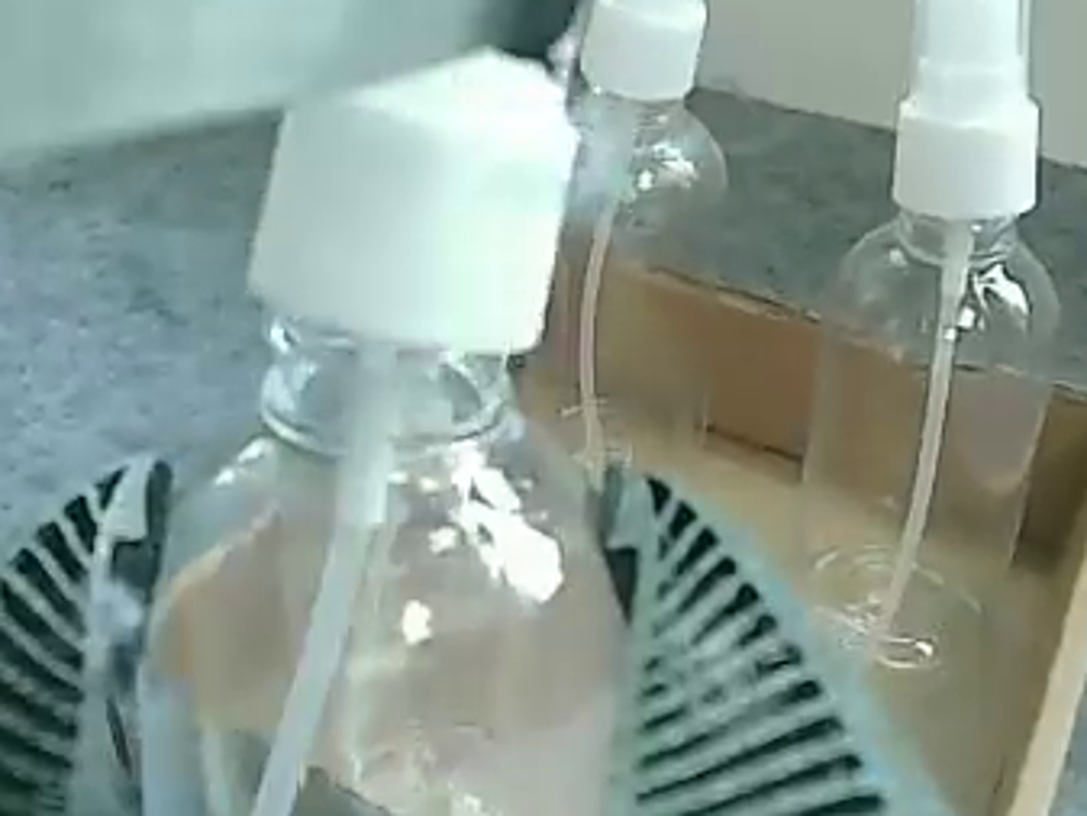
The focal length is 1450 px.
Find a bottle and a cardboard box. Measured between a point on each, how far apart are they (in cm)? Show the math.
Bottle: pixel (388, 617), depth ≈ 10.7 cm
Cardboard box: pixel (756, 343), depth ≈ 33.9 cm
Offset across the image ≈ 7.8 cm
Depth offset = 33.9 - 10.7 = 23.2 cm
Straight-line distance = √(offset across the image² + depth offset²) = √(7.8² + 23.2²) = 24.5 cm
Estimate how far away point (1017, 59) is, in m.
0.238
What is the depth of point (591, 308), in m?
0.311
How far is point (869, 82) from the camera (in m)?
0.475
